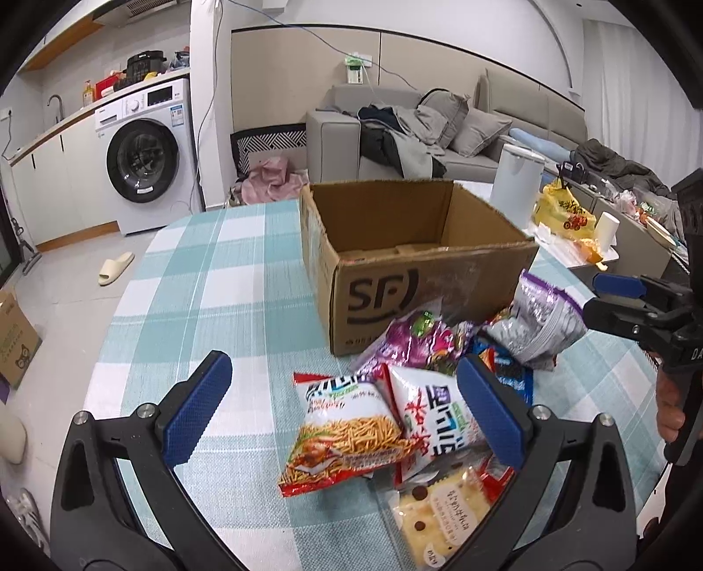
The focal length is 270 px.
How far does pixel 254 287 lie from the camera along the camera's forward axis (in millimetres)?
348

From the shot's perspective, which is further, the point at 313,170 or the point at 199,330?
the point at 313,170

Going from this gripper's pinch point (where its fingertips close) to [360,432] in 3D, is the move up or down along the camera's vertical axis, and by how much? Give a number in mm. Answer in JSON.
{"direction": "down", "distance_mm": 63}

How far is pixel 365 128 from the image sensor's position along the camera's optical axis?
4.593ft

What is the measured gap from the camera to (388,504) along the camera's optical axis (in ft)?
0.472

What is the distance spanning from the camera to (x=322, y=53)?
1.677m

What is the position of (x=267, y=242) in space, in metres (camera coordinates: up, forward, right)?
(0.053, 0.439, -0.129)

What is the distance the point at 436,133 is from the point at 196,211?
176.9 centimetres

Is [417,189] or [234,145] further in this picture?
[234,145]

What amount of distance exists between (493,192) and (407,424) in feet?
3.008

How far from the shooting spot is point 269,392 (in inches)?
9.01

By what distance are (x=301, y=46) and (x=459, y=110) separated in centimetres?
138.0

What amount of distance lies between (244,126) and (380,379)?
7.806 feet

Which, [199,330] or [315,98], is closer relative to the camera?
[199,330]

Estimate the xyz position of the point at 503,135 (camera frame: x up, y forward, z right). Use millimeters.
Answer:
(1156, 1748, 1322)

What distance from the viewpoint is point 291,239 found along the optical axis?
0.446 metres

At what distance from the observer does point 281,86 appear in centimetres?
180.2

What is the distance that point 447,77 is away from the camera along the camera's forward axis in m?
1.941

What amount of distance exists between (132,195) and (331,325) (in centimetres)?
184.4

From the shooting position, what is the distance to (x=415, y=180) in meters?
0.356

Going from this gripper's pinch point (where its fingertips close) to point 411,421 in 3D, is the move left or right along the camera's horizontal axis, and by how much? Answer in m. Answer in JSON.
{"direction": "right", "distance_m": 0.046}

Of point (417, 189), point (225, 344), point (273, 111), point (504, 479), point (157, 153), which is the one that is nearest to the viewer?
point (504, 479)

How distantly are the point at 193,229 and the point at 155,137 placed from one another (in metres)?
1.315

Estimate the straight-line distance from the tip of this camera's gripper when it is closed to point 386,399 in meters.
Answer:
0.081

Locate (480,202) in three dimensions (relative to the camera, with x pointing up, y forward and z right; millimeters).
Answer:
(95, 318, 180)

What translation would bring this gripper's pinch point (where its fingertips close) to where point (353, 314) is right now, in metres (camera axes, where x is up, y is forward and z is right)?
(0.001, 0.098, 0.007)

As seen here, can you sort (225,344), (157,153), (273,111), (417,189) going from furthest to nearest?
1. (273,111)
2. (157,153)
3. (417,189)
4. (225,344)
